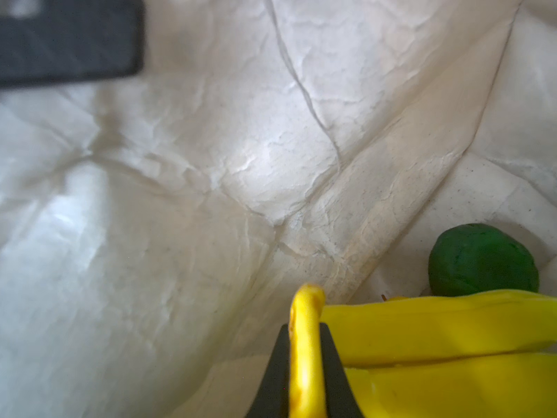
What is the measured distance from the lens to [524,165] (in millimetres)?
155

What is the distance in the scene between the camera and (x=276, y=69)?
76 millimetres

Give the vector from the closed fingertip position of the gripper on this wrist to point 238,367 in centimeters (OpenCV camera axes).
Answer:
(-3.6, 5.2, 6.9)

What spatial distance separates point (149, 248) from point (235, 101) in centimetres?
5.5

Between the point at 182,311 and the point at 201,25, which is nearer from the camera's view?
the point at 201,25

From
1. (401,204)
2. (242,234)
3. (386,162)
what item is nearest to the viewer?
(242,234)

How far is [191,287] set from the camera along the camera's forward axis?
101mm

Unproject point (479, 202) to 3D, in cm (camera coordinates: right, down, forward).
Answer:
(18.5, -0.5, 19.5)

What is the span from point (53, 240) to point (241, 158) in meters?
0.058

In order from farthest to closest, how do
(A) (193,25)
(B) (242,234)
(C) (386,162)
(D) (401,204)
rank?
1. (D) (401,204)
2. (C) (386,162)
3. (B) (242,234)
4. (A) (193,25)

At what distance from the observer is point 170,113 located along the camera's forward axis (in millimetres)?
70

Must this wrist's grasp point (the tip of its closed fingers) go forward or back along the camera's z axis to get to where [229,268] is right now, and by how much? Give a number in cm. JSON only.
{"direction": "forward", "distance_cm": 2.0}

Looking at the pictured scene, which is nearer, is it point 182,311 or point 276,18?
point 276,18

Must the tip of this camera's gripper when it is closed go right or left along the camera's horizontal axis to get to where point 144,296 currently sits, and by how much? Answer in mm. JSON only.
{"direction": "left", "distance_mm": 56}

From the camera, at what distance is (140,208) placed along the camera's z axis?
0.081 m

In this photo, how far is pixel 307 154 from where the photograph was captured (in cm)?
10.4

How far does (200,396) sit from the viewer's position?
0.141m

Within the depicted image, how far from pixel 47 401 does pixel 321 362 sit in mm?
77

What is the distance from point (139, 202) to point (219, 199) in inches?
1.20

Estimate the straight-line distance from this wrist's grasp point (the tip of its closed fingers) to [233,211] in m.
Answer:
0.059

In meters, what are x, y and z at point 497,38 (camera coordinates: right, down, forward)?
(0.118, -0.086, 0.111)

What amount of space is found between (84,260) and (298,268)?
0.381 ft

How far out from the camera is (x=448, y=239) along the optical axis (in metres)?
0.164

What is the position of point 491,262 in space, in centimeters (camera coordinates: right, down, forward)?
(14.3, 3.3, 14.2)

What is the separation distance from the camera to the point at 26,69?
5.2cm

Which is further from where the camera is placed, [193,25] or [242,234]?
[242,234]

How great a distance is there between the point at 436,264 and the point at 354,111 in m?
0.139
